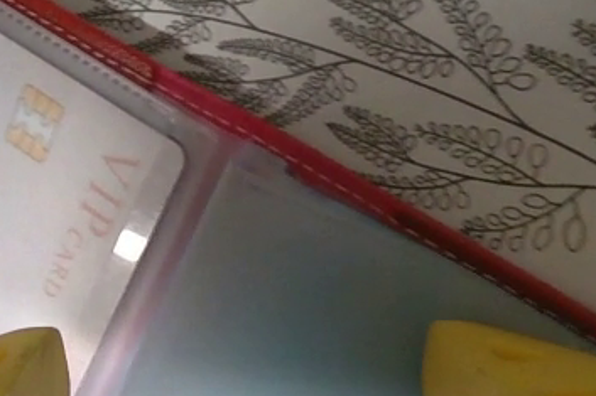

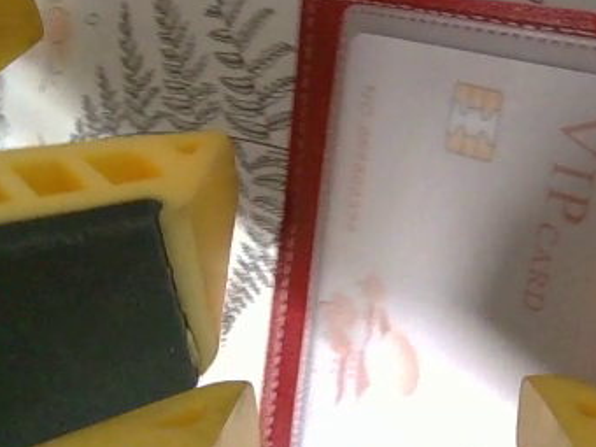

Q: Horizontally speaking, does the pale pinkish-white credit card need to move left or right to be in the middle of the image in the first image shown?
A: right
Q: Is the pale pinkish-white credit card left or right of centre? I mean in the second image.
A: right
